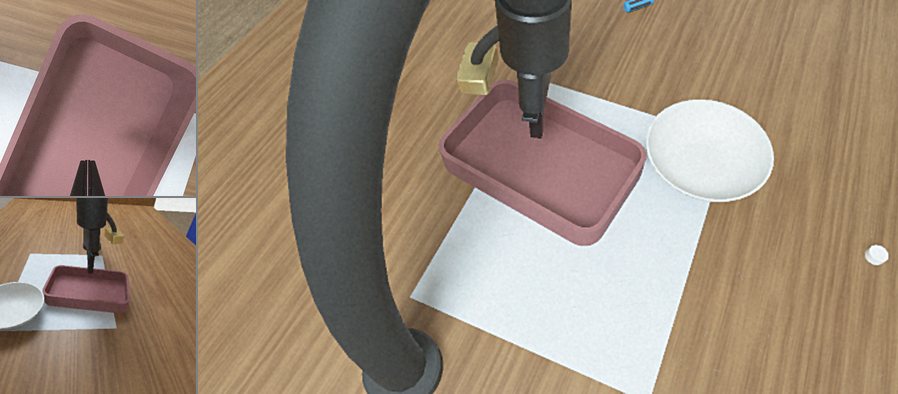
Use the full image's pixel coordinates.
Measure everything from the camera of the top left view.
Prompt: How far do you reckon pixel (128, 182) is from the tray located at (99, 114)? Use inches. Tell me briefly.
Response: A string stretched from pixel (128, 182) to the tray located at (99, 114) would measure 4.2 in.

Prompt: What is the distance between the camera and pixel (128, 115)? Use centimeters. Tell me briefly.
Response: In this image, the depth of pixel (128, 115) is roughly 18.0 cm.

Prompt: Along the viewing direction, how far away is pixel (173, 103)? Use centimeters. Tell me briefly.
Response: Seen from the camera, pixel (173, 103) lies at a depth of 17.2 cm.

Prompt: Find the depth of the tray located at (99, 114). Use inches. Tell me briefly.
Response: From the viewpoint of this photo, the tray located at (99, 114) is 6.9 in away.

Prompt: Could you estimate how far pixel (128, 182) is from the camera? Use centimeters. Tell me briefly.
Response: Pixel (128, 182) is at a depth of 18.6 cm.

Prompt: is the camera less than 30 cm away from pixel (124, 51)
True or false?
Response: True.

